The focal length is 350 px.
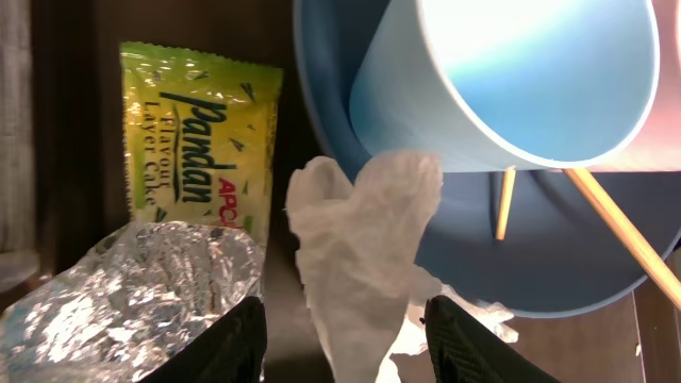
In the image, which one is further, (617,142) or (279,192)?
(279,192)

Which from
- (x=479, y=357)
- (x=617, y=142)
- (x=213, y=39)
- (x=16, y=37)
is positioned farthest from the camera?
(x=213, y=39)

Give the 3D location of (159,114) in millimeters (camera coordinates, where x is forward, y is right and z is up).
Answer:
(126, -67, 28)

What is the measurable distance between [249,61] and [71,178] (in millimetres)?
82

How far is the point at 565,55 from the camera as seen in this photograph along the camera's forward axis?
11.4 cm

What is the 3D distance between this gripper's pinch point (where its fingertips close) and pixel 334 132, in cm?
6.3

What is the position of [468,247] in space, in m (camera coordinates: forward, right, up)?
(0.163, 0.059, -0.026)

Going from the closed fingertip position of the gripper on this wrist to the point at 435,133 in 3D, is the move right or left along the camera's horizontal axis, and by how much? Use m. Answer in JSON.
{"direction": "right", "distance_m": 0.026}

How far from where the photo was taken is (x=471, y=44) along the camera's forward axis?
0.140 meters

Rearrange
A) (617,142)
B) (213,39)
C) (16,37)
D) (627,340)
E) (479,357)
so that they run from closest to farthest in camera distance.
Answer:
(479,357), (617,142), (16,37), (213,39), (627,340)

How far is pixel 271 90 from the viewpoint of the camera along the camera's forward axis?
137mm

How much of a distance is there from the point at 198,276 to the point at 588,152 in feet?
0.432

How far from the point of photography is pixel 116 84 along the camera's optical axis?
13.5cm

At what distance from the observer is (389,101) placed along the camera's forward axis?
105 millimetres

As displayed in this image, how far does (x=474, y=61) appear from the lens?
146 millimetres

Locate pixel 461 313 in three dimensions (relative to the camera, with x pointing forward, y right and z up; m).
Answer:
(0.078, 0.027, -0.028)

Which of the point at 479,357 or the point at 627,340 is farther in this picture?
the point at 627,340

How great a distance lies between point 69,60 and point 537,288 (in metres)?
0.201

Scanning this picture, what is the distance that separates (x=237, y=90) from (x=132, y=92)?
3.6 cm

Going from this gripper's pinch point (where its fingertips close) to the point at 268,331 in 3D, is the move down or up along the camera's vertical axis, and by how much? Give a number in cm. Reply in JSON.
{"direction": "down", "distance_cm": 2.5}

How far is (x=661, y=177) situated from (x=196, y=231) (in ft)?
0.684

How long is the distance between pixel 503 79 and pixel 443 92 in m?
0.077

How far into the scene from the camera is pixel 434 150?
4.03 inches

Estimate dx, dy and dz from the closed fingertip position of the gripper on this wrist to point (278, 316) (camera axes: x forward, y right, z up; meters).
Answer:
(0.050, -0.026, -0.019)

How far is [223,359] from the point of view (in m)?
0.067

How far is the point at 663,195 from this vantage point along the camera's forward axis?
158 mm
